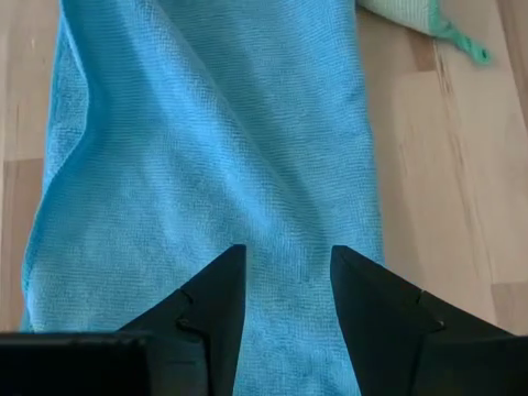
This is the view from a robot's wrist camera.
> How far forward is the sage towel at [425, 20], measured from the fingertips along where the gripper points in inches?
5.3 in
> Checking alignment with the sage towel at [425, 20]: does the arm go left or right?
right
> The sage towel at [425, 20]: does the gripper go up or down in its camera picture to point straight at it?
up
